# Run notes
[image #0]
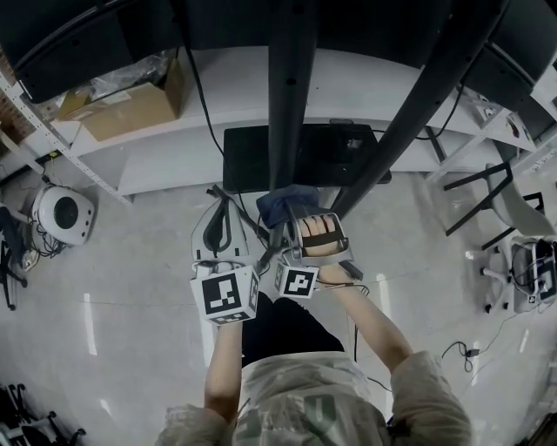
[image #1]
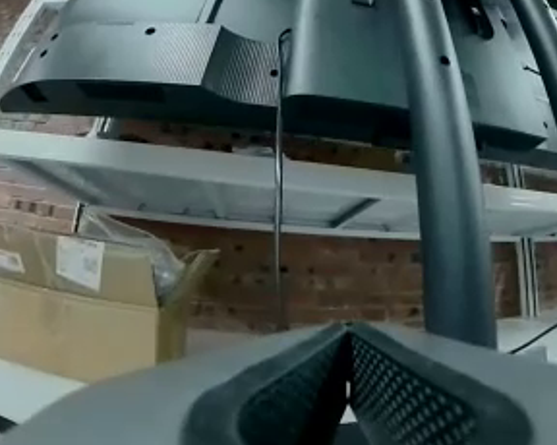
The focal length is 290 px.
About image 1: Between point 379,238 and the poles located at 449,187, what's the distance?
~1.078 m.
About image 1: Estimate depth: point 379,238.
~1.189 m.
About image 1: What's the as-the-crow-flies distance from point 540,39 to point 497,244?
~1.257 m.
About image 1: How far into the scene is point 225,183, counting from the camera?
~0.535 m.
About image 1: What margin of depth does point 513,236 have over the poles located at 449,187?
~0.998 m.
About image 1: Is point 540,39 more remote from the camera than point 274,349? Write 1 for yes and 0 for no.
1
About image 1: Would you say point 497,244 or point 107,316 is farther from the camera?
Point 497,244.
